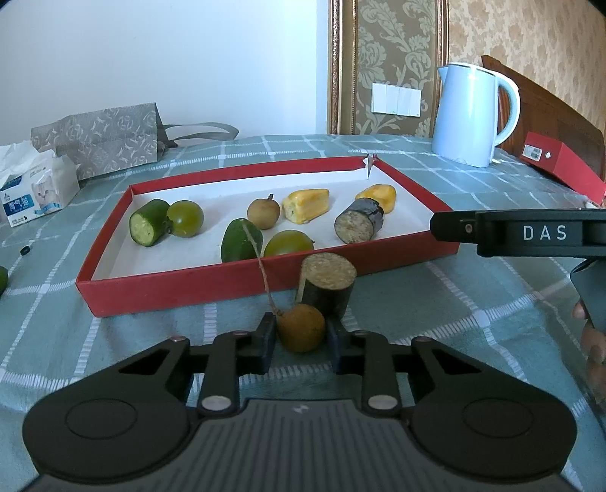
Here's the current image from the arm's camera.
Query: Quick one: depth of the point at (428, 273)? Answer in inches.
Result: I'd estimate 8.5 in.
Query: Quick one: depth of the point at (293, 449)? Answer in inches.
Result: I'd estimate 1.8 in.
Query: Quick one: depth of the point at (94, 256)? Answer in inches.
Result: I'd estimate 7.1 in.
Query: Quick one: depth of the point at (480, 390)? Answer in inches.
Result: I'd estimate 2.2 in.
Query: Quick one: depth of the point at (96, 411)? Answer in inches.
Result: I'd estimate 1.8 in.
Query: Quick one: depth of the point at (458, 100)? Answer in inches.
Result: I'd estimate 19.0 in.
